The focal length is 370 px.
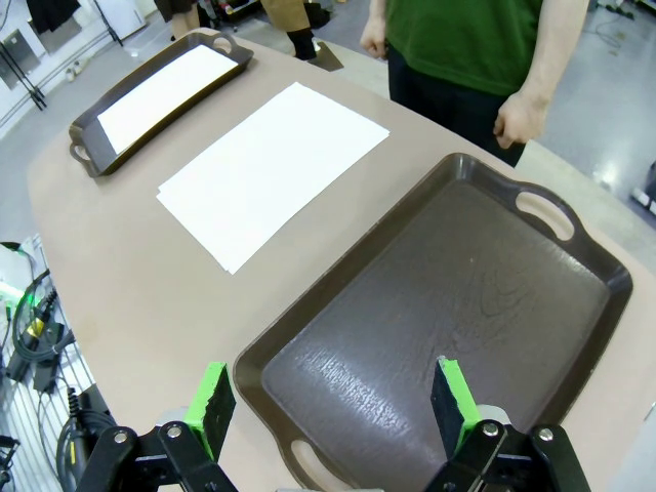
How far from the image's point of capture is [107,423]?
1.650ft

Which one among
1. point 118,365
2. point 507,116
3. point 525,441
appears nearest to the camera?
point 525,441

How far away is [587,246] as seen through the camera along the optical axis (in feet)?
1.19

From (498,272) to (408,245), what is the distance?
108mm

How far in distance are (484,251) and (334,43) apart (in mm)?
2257

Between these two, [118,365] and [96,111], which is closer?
[118,365]

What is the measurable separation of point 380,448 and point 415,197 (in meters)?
0.28

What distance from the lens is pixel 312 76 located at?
610mm

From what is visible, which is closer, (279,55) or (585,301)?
(585,301)

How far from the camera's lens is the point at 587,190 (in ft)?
4.48

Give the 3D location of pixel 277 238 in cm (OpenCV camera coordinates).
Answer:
(-6.6, -2.4, 45.9)

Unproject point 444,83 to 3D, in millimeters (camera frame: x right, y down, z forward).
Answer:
(224, -341, 647)

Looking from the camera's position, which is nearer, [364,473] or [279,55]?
[364,473]

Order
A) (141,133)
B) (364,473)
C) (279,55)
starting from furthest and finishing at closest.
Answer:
1. (279,55)
2. (141,133)
3. (364,473)

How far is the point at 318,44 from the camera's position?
2.12 m

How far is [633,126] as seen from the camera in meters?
1.49

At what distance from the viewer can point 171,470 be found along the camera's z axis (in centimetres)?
9.1

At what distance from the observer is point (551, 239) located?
1.283 ft

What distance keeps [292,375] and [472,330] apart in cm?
19.3

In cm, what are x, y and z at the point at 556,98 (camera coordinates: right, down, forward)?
(125.4, -88.1, 165.1)

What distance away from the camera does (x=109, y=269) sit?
485 mm

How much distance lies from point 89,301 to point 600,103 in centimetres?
243.0

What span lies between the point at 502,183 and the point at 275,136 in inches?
13.32
